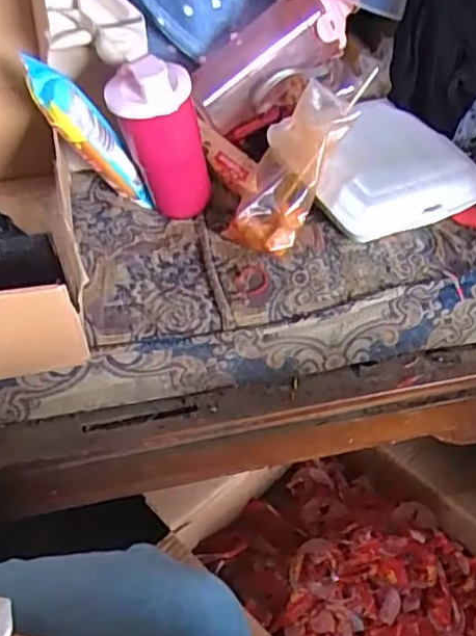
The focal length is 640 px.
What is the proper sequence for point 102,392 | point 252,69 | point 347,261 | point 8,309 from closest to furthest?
point 8,309, point 102,392, point 347,261, point 252,69

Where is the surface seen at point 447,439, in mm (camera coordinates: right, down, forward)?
(225, 130, 667)

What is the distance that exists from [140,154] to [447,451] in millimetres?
463

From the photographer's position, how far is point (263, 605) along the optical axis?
27.18 inches

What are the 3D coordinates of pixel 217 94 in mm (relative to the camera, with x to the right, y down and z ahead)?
(-20, -239, 709)

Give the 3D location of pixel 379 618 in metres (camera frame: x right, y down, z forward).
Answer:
(0.142, 0.302, 0.620)

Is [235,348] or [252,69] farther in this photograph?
[252,69]

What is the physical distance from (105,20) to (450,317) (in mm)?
462

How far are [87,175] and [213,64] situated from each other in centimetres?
18.9

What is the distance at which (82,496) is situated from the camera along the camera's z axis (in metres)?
0.590

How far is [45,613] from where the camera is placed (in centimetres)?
32.1

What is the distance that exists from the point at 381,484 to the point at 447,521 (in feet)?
0.331

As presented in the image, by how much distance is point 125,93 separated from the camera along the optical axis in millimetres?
589

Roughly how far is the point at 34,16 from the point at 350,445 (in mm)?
535

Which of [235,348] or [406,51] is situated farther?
[406,51]

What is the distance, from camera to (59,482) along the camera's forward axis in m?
0.567

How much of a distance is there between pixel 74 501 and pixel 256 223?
30.5 centimetres

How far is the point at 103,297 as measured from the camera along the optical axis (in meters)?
0.591

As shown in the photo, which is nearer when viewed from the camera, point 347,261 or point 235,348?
point 235,348

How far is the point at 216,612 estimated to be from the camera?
33.9 cm

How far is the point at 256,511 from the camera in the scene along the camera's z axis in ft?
2.483

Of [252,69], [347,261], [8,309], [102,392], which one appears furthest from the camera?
[252,69]

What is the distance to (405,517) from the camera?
2.387 feet
